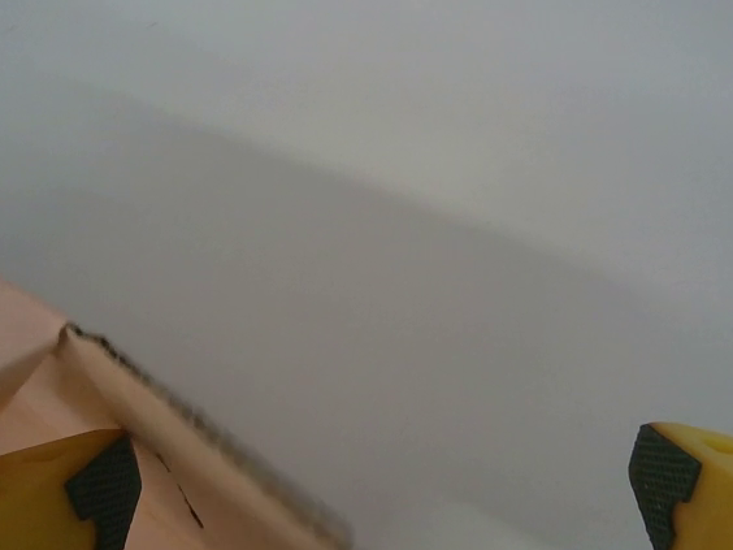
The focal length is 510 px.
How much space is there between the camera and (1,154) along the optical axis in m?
0.264

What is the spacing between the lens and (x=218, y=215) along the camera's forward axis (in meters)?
0.244

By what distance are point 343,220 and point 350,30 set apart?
0.127 metres

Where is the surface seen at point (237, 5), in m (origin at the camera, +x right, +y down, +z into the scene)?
(-0.078, -0.163, 0.302)

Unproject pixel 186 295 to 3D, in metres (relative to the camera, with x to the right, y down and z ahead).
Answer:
(-0.080, 0.009, 0.228)

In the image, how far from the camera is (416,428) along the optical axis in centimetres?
20.4

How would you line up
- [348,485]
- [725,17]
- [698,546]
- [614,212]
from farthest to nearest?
1. [725,17]
2. [614,212]
3. [348,485]
4. [698,546]

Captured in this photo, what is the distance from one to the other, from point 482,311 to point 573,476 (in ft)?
0.241

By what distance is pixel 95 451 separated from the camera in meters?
0.084

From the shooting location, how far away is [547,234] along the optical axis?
23.5 cm

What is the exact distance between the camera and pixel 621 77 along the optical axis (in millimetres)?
272

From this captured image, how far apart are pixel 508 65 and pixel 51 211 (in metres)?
0.250

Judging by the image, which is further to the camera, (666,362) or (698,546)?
(666,362)

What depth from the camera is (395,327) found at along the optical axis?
22.0 centimetres

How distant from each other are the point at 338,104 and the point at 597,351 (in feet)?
0.578

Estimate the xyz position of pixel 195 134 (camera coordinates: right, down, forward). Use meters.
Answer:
(-0.089, -0.073, 0.264)

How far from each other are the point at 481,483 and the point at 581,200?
0.138m

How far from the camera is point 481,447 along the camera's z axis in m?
0.200

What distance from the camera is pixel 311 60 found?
0.926ft

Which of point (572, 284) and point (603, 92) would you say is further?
point (603, 92)

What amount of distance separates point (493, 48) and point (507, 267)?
0.449 feet

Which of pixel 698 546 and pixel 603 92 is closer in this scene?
pixel 698 546

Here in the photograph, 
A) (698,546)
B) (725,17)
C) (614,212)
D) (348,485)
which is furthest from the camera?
(725,17)
